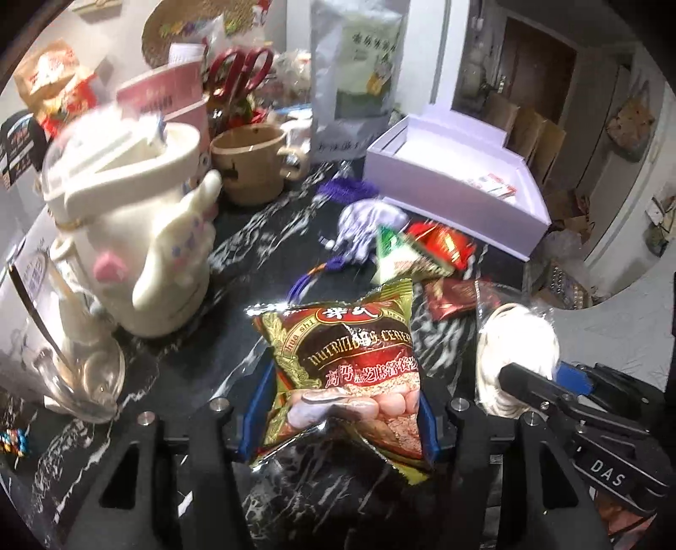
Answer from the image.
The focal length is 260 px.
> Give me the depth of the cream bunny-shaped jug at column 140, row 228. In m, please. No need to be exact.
Roughly 0.10 metres
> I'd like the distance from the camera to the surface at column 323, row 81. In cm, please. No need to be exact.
Roughly 24 centimetres
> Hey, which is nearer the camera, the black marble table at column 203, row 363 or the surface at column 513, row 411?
The surface at column 513, row 411
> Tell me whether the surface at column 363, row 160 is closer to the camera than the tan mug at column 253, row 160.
No
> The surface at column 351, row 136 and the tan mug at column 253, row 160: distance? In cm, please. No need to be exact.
Roughly 17 centimetres
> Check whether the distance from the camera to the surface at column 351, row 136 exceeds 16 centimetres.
Yes
